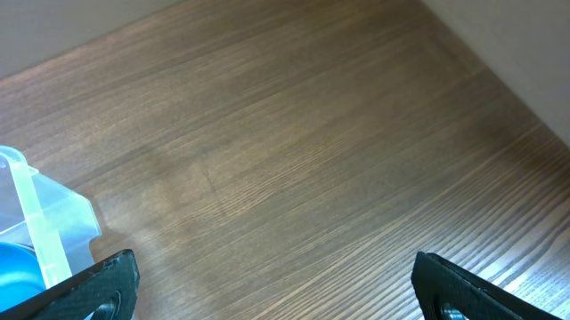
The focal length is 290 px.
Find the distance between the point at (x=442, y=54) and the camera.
483 mm

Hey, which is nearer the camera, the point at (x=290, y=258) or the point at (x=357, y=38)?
The point at (x=290, y=258)

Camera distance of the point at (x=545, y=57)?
411 mm

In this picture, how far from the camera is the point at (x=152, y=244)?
375 mm

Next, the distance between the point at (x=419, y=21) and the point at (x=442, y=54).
76 mm

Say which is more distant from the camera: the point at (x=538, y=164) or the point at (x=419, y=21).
The point at (x=419, y=21)

